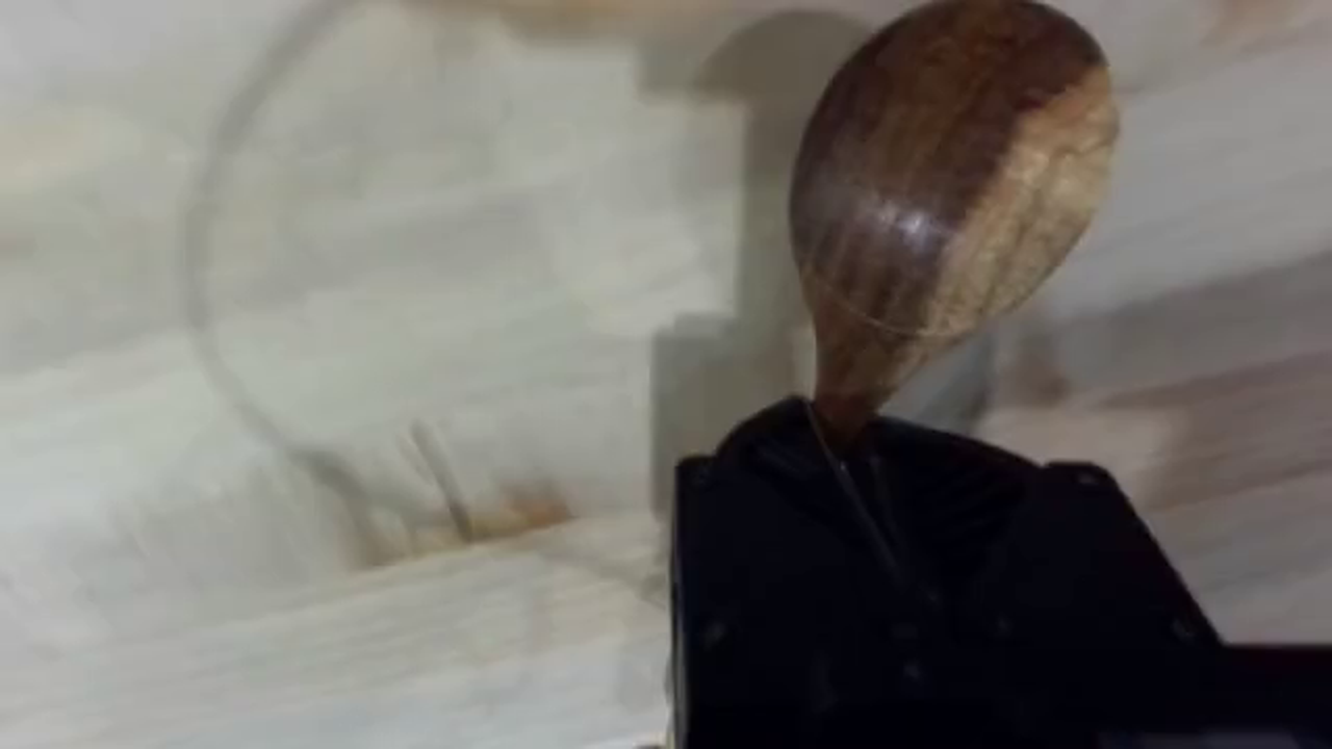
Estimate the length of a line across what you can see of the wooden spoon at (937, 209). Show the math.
Real size ≈ 6.5 cm
Opposite edges: (832, 77), (1015, 307)
Size in the image = √((1015 - 832)² + (307 - 77)²) = 294 px
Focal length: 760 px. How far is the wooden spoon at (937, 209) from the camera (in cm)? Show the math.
Depth = focal length · real size / size in the image = 760 · 6.5 / 294 = 16.8 cm
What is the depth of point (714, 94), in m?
0.215
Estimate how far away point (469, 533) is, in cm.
25.4
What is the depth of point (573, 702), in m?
0.276
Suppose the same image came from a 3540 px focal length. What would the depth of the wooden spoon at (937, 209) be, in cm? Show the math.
Depth = focal length · real size / size in the image = 3540 · 6.5 / 294 = 78.3 cm
